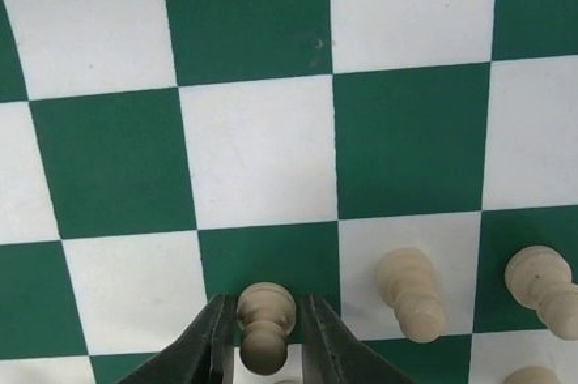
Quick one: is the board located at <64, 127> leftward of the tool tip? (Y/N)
Y
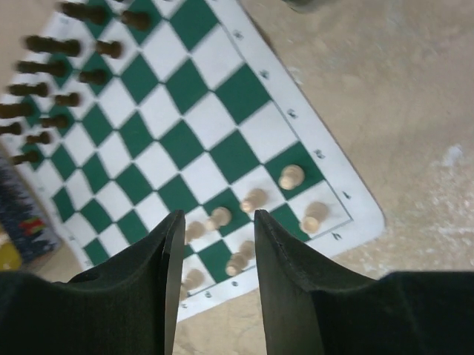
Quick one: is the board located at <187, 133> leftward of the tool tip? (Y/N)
Y
